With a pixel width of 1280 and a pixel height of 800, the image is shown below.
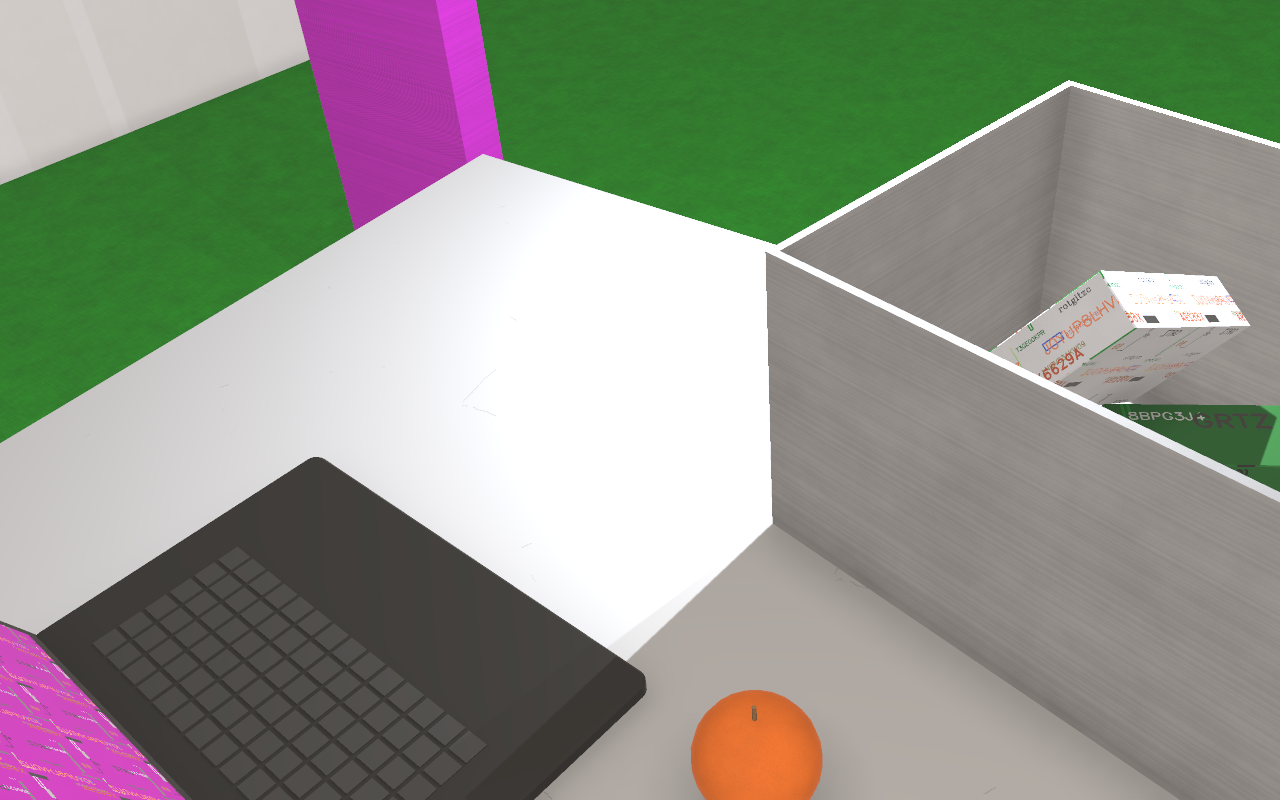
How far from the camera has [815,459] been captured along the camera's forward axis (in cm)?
77.8

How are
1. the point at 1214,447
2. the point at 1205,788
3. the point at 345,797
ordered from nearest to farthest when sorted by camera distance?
the point at 1205,788, the point at 345,797, the point at 1214,447

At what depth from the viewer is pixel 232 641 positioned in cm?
79.4

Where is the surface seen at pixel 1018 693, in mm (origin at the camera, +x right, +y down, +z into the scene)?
(223, 173, 725)

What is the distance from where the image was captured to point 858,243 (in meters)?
0.767

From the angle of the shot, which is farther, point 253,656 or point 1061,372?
point 253,656

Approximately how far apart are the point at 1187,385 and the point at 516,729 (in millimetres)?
541

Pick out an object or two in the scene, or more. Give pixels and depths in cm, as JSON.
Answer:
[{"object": "box", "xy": [1125, 333], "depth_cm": 66.4}]

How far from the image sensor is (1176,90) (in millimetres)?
2878

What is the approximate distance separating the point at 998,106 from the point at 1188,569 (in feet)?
8.211

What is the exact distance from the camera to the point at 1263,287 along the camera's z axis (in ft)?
2.667

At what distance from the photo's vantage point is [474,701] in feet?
2.428

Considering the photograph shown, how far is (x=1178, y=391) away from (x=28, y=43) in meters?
2.879

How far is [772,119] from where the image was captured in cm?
294.0

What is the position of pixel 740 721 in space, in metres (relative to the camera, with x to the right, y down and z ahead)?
(0.053, 0.169, 0.648)

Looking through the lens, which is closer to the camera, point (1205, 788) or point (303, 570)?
point (1205, 788)

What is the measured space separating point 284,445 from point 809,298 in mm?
468

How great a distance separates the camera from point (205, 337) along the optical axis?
1.100m
